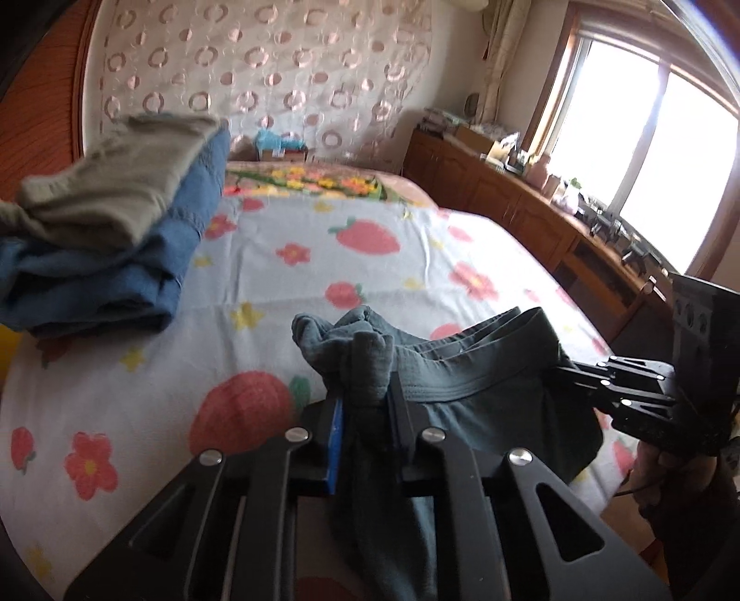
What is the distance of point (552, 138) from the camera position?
141.5 cm

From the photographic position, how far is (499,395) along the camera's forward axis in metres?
0.175

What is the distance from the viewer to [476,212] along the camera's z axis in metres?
1.583

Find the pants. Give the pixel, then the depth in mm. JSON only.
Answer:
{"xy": [486, 393], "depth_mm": 173}

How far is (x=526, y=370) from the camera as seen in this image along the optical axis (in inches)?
7.43

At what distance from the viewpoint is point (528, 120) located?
143.2 cm

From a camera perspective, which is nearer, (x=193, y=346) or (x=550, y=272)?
(x=193, y=346)

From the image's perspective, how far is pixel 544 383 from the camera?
7.15 inches

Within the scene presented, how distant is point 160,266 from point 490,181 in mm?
1715

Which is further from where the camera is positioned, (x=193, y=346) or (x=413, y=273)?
(x=413, y=273)

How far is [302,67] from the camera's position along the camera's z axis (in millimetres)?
1311

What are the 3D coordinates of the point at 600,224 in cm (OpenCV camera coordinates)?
(115.6, -40.9, 101.4)

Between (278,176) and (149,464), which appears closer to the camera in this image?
(149,464)

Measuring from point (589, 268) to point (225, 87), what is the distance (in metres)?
2.270

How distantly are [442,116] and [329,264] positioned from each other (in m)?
2.057

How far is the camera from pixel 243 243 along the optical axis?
0.845 ft

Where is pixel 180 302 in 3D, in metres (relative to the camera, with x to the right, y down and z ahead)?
(-0.145, -0.004, 0.186)

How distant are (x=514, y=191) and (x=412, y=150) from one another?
1.027 m
